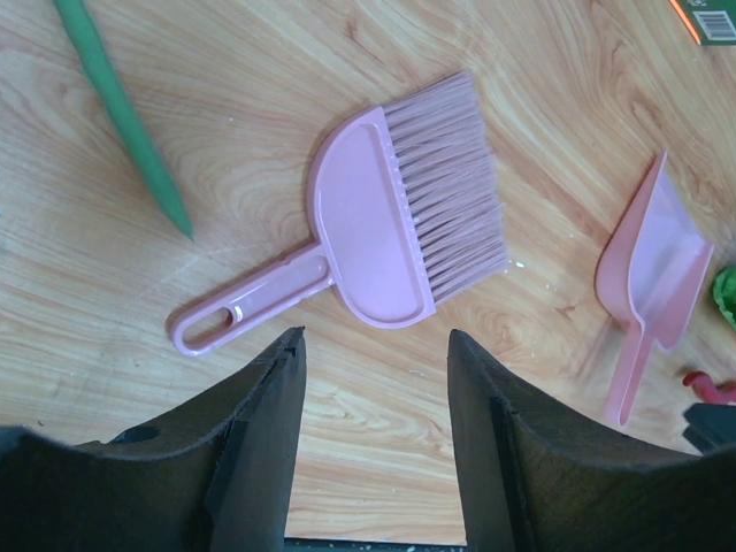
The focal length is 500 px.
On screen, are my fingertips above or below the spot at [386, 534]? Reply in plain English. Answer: The fingertips appear above the spot at [386, 534] in the image.
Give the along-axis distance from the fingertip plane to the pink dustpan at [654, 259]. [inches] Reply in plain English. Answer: The gripper's remaining advance to be level with the pink dustpan at [654, 259] is 7.9 in.
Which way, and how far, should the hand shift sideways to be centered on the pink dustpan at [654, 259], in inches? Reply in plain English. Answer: Laterally, the pink dustpan at [654, 259] lies away from the gripper tips by 9.3 in right.
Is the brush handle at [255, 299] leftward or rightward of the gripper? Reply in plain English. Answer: To center on the brush handle at [255, 299], the arm must translate left.
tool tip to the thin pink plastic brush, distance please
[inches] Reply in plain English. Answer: The straight-line distance between the gripper tips and the thin pink plastic brush is 5.0 in.
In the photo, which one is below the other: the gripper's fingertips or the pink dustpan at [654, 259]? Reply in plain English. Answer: In the photo, the gripper's fingertips are below the pink dustpan at [654, 259].
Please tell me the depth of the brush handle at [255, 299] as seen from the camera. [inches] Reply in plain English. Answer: Relative to the camera, the brush handle at [255, 299] sits at a depth of 9.3 in.
